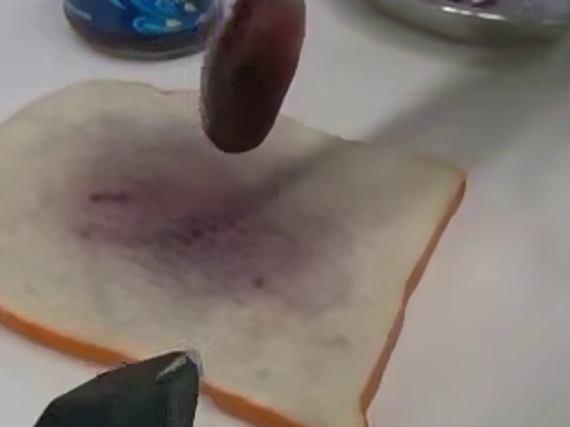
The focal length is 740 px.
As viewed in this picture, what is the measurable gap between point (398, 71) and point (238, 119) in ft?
0.474

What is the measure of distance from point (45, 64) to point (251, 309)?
5.84 inches

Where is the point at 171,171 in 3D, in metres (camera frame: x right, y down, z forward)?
(-0.032, -0.011, 0.224)

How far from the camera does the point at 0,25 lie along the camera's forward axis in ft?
1.005

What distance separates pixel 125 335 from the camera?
17.8 cm

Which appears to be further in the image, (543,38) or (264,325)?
(543,38)

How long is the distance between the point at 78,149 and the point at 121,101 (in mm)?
27

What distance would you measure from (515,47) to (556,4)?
0.041 metres

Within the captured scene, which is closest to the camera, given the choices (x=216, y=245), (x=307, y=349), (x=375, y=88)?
(x=307, y=349)

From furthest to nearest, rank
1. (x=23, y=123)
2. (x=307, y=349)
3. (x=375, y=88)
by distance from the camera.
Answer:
(x=375, y=88) → (x=23, y=123) → (x=307, y=349)

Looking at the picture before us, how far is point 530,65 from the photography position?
12.20 inches

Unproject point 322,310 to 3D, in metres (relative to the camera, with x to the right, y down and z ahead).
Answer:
(0.009, 0.025, 0.186)

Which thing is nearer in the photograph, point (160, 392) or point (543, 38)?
point (160, 392)

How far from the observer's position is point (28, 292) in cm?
18.7

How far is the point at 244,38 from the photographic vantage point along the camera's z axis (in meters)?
0.155

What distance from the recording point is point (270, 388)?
16.8cm

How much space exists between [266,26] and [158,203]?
0.076 m

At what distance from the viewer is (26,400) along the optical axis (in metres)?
0.175

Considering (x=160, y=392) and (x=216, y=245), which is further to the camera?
(x=216, y=245)

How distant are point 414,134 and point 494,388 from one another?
113mm

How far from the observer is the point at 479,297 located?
0.673 ft

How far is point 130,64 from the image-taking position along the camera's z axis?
29.0 cm

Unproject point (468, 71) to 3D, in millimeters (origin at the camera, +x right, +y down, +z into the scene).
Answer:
(75, -58, 302)
